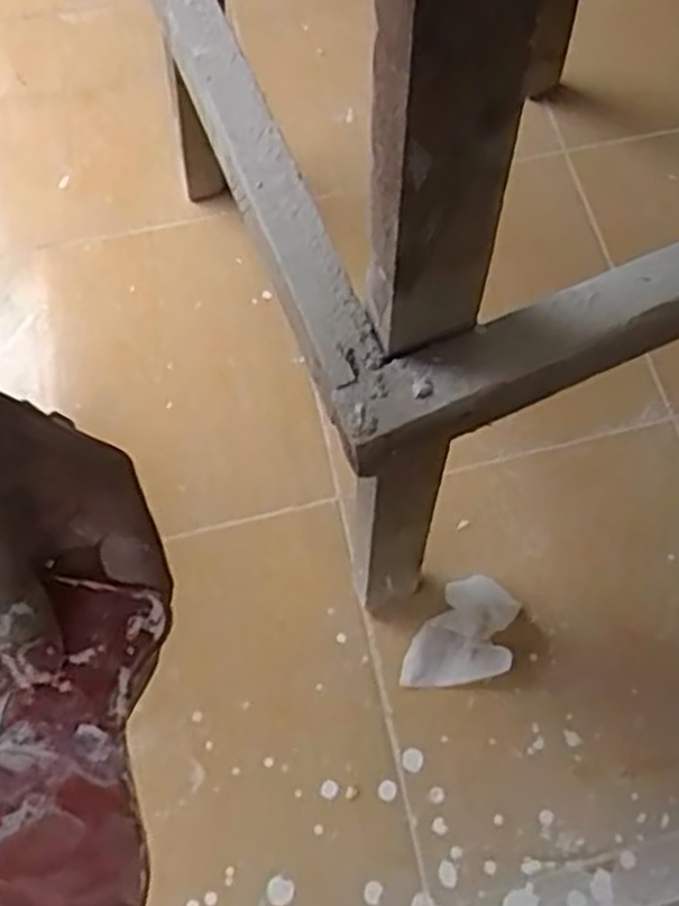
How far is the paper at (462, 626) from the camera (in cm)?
87.9
